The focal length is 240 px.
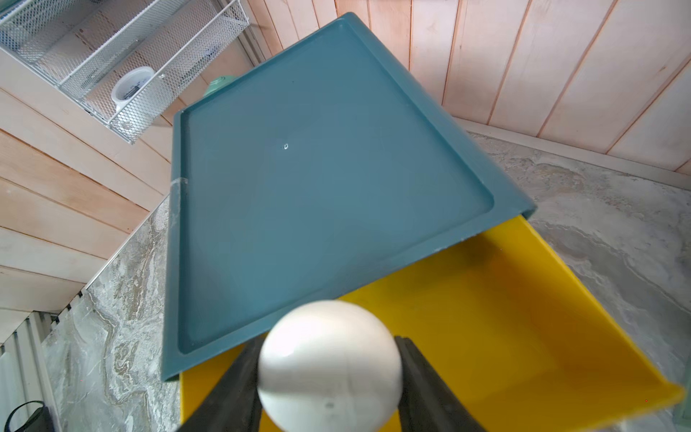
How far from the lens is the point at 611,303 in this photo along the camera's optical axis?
24.7 centimetres

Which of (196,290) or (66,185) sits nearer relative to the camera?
(196,290)

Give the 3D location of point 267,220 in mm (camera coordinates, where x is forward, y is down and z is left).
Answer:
(144, 4, 38)

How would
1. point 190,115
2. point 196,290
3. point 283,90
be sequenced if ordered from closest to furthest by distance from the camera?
1. point 196,290
2. point 283,90
3. point 190,115

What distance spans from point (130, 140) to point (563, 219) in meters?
0.647

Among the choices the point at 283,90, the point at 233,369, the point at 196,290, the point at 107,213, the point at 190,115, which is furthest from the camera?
the point at 107,213

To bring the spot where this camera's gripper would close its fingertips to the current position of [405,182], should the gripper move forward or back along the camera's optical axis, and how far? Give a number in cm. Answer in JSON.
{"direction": "forward", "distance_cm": 3.1}

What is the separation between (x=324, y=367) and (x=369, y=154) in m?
0.106

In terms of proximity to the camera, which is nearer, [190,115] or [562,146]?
[190,115]

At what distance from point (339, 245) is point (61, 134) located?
600mm

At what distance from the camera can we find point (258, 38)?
593 mm

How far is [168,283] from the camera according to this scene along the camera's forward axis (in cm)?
14.1

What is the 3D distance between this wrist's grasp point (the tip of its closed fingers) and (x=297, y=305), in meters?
0.026

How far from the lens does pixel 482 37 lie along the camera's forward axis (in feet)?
1.078

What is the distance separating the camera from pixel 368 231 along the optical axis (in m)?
0.120

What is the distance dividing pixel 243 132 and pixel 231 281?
11.1 centimetres

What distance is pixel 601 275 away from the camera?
0.259 meters

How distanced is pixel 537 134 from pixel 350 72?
13.97 inches

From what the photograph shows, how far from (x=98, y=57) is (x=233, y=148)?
391 millimetres

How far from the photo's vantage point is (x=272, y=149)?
0.561 ft

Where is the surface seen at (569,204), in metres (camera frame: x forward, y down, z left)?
(0.297, -0.010, -0.294)

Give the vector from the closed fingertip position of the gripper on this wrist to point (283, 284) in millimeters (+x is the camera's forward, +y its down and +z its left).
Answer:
(26, -17, 25)

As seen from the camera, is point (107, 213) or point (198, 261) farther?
point (107, 213)

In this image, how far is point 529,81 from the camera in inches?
13.00

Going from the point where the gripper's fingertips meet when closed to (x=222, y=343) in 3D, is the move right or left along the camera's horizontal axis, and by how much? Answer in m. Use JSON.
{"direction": "left", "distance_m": 0.053}

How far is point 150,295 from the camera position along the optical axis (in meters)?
0.437

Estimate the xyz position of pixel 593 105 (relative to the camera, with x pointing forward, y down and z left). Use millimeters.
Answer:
(305, -127, -333)
